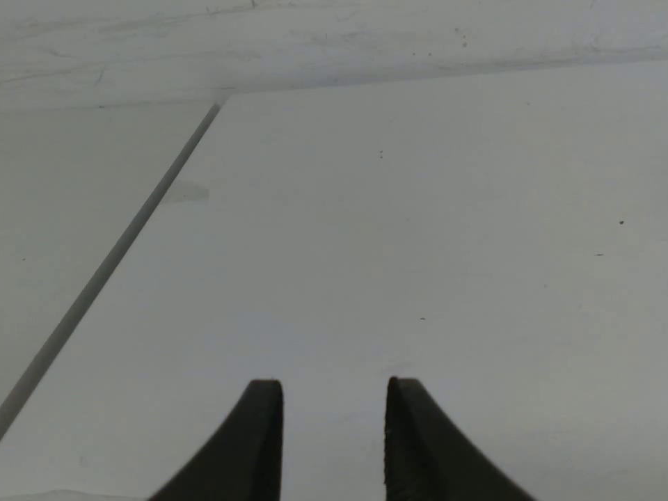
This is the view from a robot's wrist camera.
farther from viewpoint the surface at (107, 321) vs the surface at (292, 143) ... the surface at (292, 143)
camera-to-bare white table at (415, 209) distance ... 0.563 m
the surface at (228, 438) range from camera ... 0.091 m
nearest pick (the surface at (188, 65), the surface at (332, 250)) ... the surface at (332, 250)
